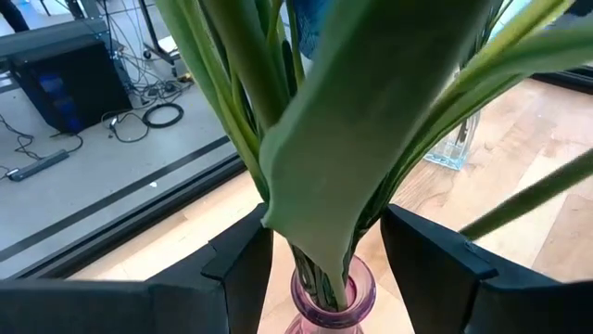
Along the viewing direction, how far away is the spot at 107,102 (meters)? 2.078 meters
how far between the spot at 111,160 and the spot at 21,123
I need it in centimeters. 94.3 centimeters
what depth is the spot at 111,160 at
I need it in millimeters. 1788 millimeters
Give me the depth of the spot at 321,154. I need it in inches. 2.6 inches
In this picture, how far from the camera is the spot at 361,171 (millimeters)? 69 millimeters
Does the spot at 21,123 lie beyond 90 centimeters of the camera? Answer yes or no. yes
